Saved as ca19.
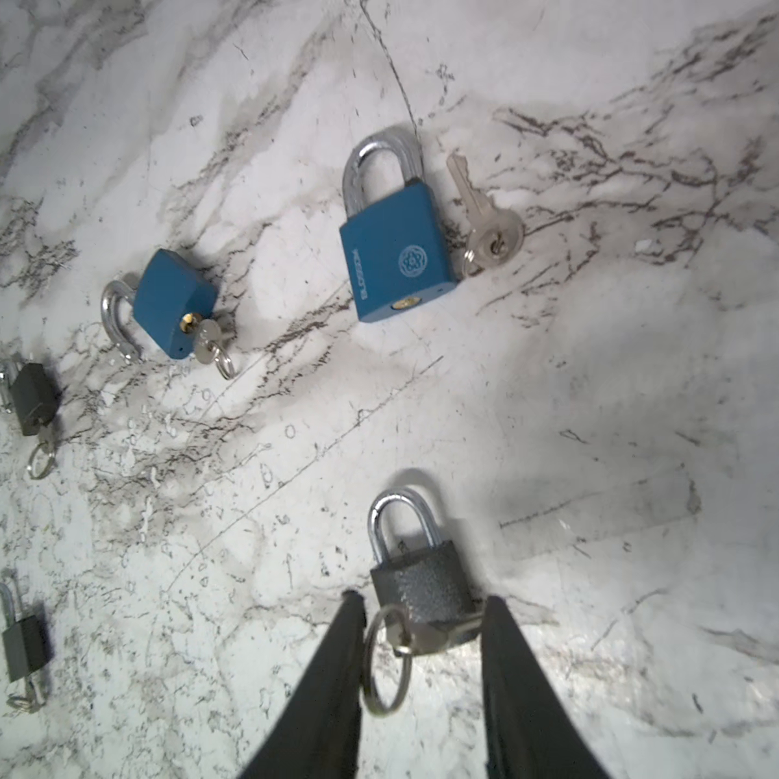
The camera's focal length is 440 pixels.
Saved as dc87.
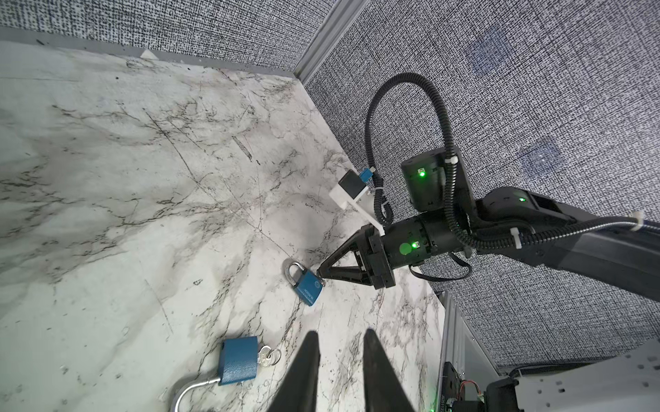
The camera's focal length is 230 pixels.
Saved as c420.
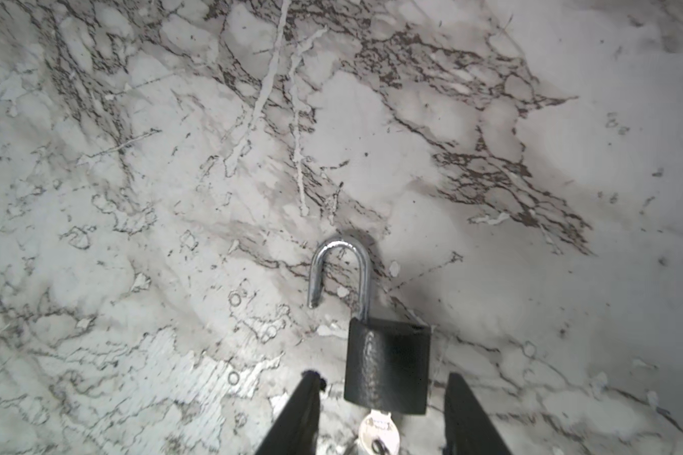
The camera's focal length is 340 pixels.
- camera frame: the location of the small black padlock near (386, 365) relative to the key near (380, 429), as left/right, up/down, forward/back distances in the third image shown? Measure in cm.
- 0.2 cm right / 2.7 cm up / 0.7 cm back
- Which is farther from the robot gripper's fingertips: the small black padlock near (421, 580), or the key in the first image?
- the key
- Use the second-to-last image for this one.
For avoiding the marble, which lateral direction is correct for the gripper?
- right
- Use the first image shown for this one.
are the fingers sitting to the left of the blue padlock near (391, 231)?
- no
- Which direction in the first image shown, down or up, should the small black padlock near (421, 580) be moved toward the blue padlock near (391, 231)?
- up
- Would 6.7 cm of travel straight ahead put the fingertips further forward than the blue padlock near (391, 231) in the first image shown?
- no
